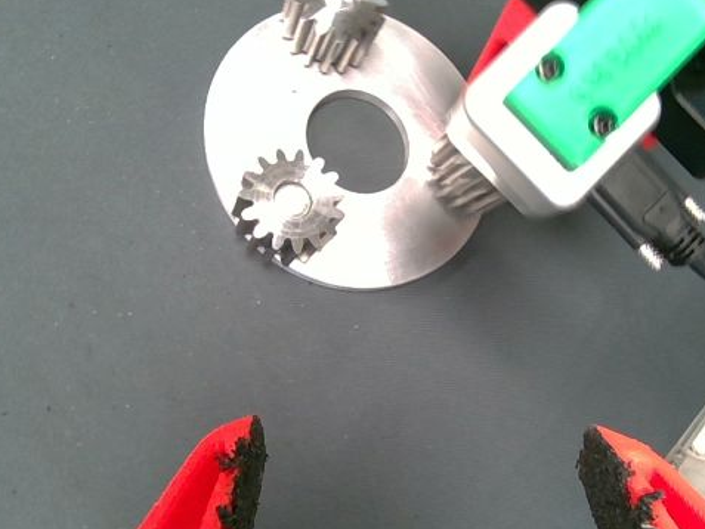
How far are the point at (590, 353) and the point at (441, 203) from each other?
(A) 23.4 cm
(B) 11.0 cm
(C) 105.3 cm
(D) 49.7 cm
B
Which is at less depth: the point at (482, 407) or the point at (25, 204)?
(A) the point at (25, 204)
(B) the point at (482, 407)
A
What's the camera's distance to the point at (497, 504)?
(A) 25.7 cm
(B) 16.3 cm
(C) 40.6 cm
A
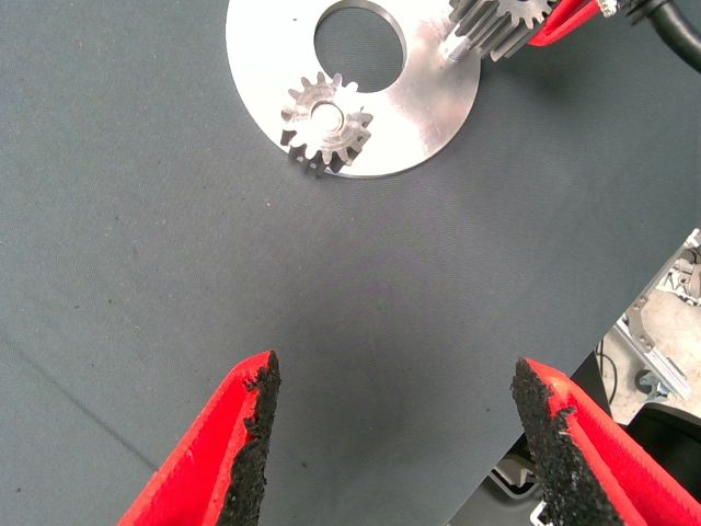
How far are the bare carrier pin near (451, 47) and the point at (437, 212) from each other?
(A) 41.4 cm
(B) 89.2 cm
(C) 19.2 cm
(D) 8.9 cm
D
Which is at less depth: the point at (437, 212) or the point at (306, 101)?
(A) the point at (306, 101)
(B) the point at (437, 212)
A
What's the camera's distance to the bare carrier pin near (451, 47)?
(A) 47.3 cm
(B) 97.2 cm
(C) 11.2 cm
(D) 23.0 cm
D
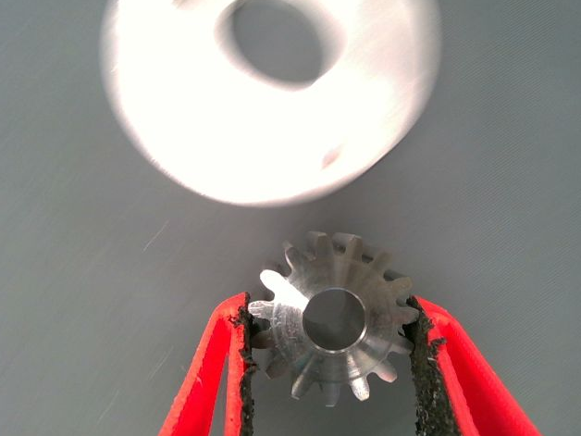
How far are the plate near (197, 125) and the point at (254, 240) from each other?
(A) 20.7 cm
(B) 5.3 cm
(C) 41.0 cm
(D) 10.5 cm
B
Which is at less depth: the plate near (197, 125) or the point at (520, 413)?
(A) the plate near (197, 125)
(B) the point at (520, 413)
B
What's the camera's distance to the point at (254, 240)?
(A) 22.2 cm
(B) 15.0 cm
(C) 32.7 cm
B
